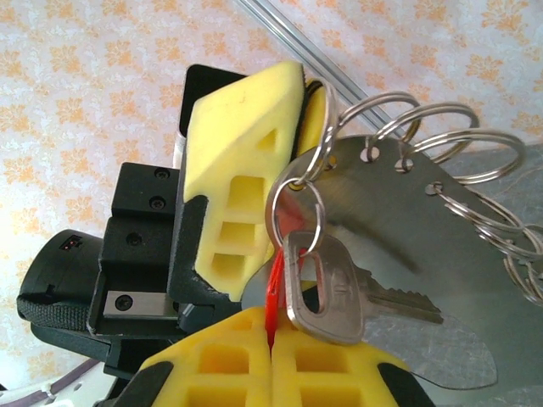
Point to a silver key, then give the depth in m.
(327, 292), 0.08 metres
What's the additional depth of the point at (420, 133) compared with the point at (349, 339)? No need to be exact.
Around 0.67 metres
